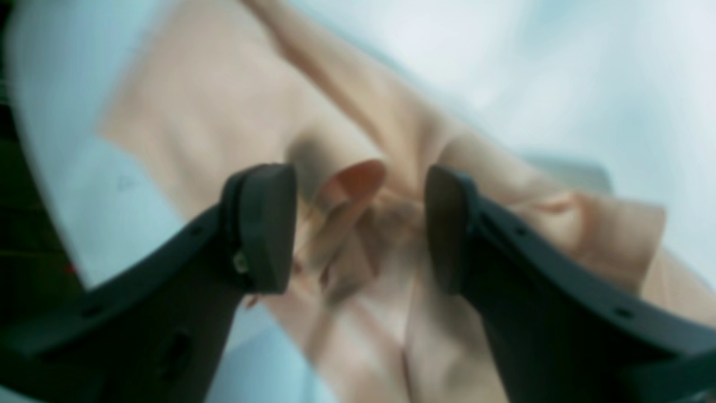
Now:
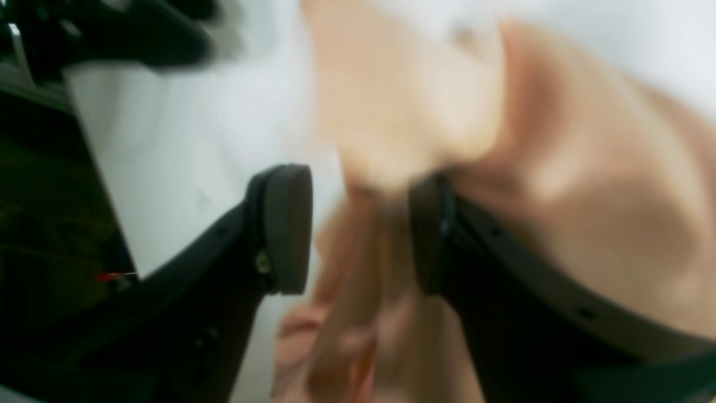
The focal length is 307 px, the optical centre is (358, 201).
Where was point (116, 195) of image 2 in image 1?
[47, 184]
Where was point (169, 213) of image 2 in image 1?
[99, 197]
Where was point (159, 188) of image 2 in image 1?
[85, 172]
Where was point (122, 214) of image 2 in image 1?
[57, 203]
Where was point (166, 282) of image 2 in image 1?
on the gripper
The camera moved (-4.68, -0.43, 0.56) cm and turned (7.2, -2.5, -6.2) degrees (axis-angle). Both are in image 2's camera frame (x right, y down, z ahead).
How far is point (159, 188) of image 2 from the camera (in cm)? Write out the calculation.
Match in image 1: (85, 172)
Lens distortion: small
Without the rotation = (85, 172) rotated by (-7.2, 2.5, 6.2) degrees = (113, 184)
Shift in x = 113 - 159 = -46 px
Pixels from centre = 113 - 358 = -245 px
Depth = (focal length × move right - pixels from centre × move ahead) / shift = (307 × (-4.68) - (-245) × 0.56) / (-46) = (-1436.76 - (-137.2)) / (-46) = -1299.56 / (-46) = 28.3 cm
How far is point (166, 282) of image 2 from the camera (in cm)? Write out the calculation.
Match in image 1: it moves with the camera, so can't triangulate
Estimated depth ≈ 6.3 cm
